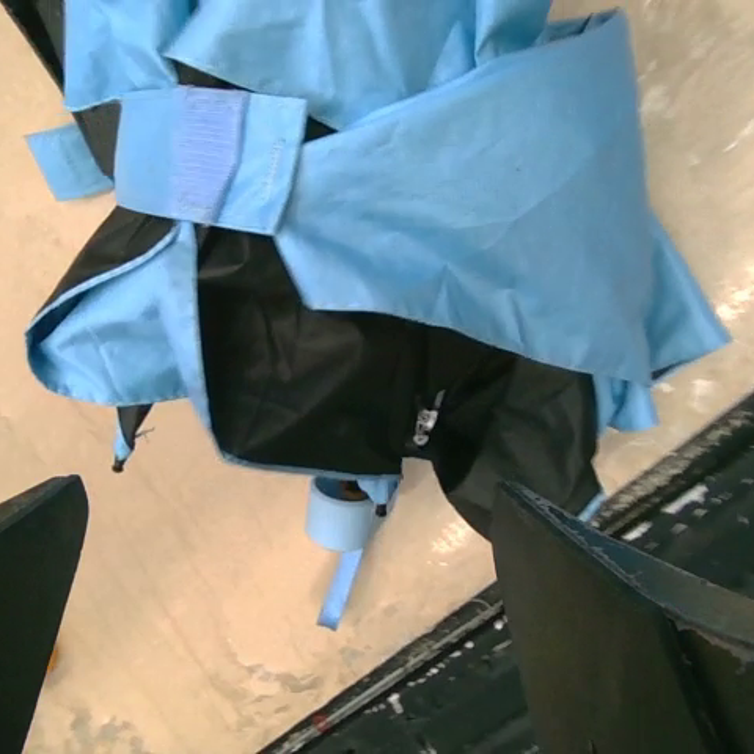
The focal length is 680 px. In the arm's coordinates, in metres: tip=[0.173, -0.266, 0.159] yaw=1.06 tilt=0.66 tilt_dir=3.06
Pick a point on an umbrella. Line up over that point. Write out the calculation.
Umbrella: pixel (377, 270)
Where the gripper would land: (331, 442)
Error right in the picture ≈ 0.013 m
Error up in the picture ≈ 0.046 m
Picture right, in the arm's axes = (cos(yaw), sin(yaw)) = (cos(1.06), sin(1.06)) = (0.489, 0.872)
Picture up, in the arm's axes = (-sin(yaw), cos(yaw)) = (-0.872, 0.489)
Move = error right * picture right + error up * picture up = 0.013 * (0.489, 0.872) + 0.046 * (-0.872, 0.489) = (-0.034, 0.034) m
New position = tip + move = (0.173, -0.266) + (-0.034, 0.034) = (0.139, -0.232) m
Length of the move = sqrt((-0.034)^2 + 0.034^2) = 0.048 m
Lined up to begin with (within 0.02 m)? 0.048 >= 0.02, so no
